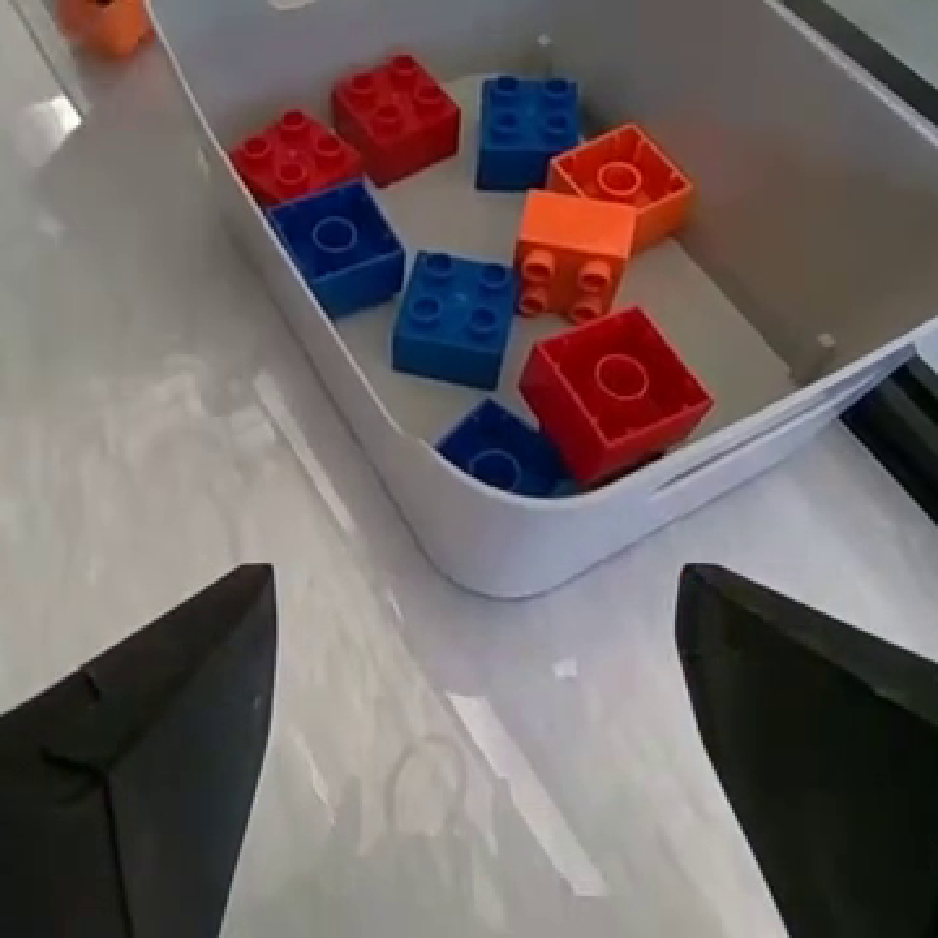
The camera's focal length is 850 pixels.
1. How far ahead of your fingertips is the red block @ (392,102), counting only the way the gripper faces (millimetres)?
Approx. 203 millimetres
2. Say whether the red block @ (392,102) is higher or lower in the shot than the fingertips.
Higher
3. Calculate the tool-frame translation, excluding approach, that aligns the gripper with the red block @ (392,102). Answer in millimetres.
Left: 10 millimetres, up: 70 millimetres
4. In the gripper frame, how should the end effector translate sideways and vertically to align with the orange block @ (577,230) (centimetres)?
Right: 4.2 centimetres, up: 3.5 centimetres
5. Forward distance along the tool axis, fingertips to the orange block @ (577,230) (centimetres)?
Approx. 15.2 centimetres
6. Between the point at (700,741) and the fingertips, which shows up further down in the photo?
The point at (700,741)
